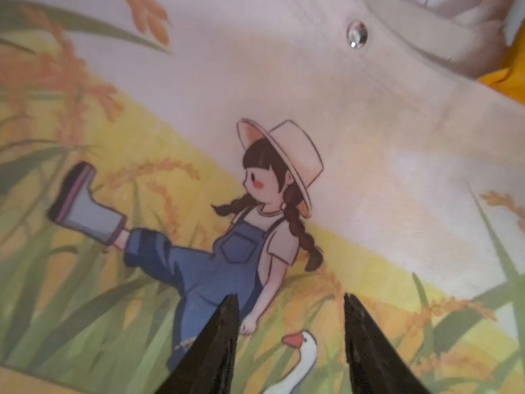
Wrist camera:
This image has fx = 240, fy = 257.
1. Looking down the gripper's axis, how far ahead of the tips is the small silver snap at <357, 34>? Roughly is fine.
7 cm along the approach axis.
2. What lateral offset separates the small silver snap at <357, 34> from the gripper's fingertips? Roughly is fine.
About 3 cm right, I think.
